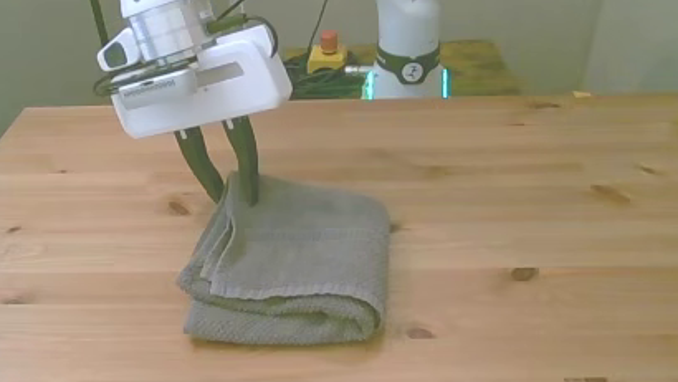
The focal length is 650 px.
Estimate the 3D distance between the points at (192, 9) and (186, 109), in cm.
10.6
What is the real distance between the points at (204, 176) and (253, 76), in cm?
14.1
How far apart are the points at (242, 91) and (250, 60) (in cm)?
3.5
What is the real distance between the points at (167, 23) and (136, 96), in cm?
11.2
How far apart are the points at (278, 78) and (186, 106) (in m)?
0.107
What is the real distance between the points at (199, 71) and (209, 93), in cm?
2.3
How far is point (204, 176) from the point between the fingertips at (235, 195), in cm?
4.1
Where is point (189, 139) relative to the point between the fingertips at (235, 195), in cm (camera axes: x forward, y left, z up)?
-2.0, 4.7, 6.1
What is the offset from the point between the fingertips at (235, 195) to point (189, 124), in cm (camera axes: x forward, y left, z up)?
-1.8, 4.7, 7.7
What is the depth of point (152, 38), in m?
0.624
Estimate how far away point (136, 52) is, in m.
0.643
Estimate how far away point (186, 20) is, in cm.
62.4
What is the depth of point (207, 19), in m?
0.641
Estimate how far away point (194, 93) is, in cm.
66.2
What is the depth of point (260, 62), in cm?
62.0
